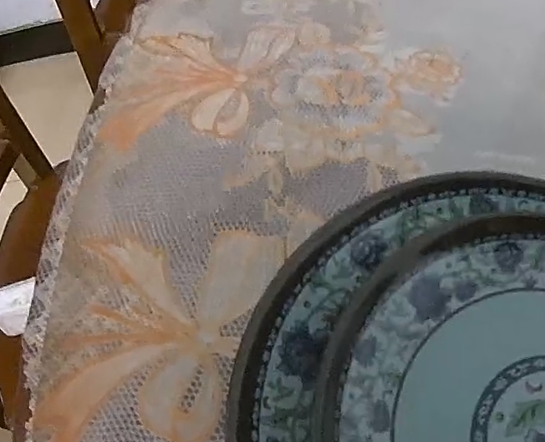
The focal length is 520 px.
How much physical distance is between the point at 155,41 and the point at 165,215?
0.401ft

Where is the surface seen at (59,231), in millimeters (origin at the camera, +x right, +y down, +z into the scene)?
(-95, 1, 215)

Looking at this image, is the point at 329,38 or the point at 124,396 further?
the point at 329,38

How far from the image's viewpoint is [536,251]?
13.9cm

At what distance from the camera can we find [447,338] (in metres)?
0.128

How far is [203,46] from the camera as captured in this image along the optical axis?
0.272 m

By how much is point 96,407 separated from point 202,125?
0.432ft

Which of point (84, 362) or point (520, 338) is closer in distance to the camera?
point (520, 338)

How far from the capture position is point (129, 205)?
0.218m

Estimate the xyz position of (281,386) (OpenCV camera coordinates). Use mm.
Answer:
(2, 44, 133)

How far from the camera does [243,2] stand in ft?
0.965

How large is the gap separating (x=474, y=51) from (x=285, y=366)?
217 millimetres

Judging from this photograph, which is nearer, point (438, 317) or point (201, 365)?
point (438, 317)

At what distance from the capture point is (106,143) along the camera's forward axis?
23.9 cm

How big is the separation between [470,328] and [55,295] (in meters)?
0.160

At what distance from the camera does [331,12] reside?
0.933ft

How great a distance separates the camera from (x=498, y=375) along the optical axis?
0.125m
